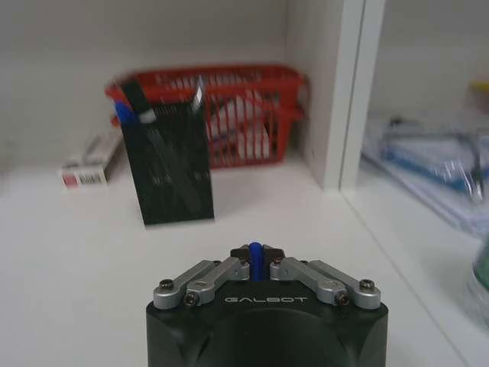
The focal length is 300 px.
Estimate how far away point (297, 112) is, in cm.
37.7
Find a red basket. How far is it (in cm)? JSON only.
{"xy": [252, 115], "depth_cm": 36.7}
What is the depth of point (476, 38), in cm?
51.0
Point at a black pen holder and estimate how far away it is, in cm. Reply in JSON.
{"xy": [167, 161], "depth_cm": 27.1}
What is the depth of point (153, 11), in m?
0.45
